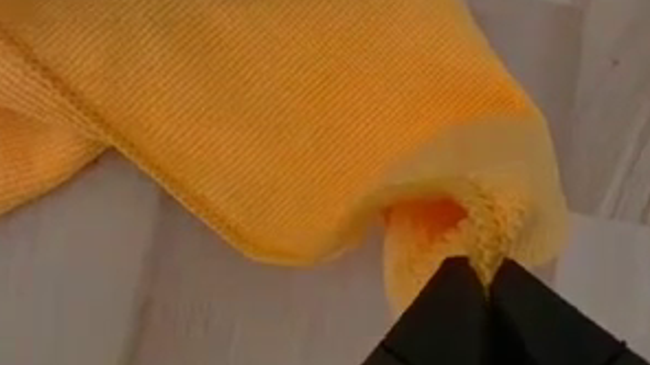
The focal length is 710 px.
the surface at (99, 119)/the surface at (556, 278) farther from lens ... The surface at (556, 278)
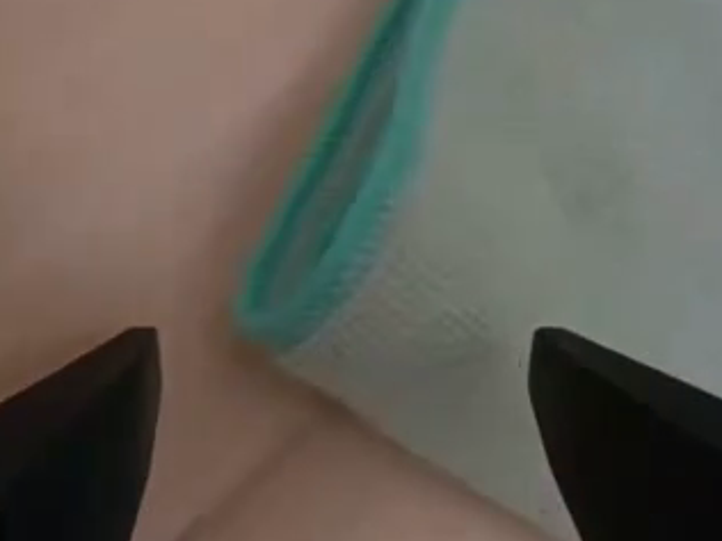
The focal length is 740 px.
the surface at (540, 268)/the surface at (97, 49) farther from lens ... The surface at (540, 268)
